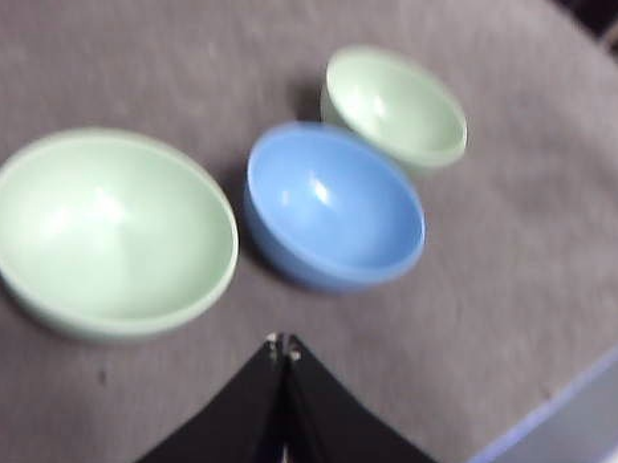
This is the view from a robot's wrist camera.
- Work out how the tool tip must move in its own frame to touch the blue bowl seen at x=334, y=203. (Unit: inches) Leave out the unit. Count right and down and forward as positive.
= (1.6, 2.8, 13.4)
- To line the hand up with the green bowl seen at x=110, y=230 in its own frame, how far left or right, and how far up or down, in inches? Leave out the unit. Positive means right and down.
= (-4.3, 2.4)
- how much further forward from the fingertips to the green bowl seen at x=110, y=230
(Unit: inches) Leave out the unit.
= 9.7
